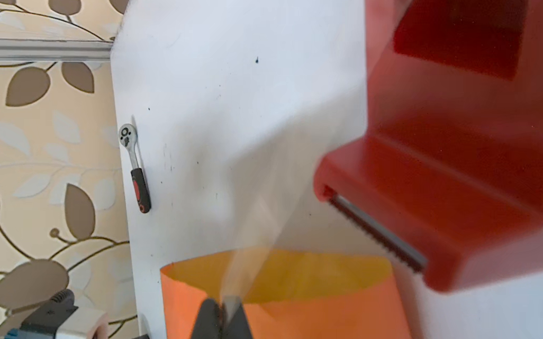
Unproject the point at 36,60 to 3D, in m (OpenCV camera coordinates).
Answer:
(-0.510, -0.219, 0.684)

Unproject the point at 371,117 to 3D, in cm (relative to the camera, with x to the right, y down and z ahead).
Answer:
(3.1, -1.7, 11.8)

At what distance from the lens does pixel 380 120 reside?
0.115 meters

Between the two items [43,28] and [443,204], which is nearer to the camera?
[443,204]

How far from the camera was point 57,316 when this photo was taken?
228 millimetres

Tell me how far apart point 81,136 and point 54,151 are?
0.195ft

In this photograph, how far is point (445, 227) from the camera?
0.280 ft

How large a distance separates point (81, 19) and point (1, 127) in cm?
26.0

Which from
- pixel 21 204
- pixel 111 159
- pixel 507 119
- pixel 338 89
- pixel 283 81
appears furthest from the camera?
pixel 111 159

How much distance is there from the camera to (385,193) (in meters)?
0.095

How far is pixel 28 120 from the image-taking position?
0.670 metres

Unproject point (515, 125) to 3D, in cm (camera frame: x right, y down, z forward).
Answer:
(5.2, -1.0, 8.4)

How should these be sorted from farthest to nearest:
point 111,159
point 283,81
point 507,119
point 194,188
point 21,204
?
point 111,159, point 21,204, point 194,188, point 283,81, point 507,119

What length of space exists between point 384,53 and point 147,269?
1.889ft

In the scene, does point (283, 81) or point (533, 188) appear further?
point (283, 81)

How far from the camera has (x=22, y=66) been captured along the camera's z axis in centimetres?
66.9

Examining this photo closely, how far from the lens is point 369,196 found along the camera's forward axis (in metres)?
0.097

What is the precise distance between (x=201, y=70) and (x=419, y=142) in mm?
261

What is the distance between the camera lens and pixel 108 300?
73.6 centimetres

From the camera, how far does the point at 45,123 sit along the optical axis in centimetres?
68.7

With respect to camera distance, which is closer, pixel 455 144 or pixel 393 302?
pixel 455 144

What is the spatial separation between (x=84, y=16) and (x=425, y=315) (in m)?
0.692

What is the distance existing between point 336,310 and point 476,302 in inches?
2.10
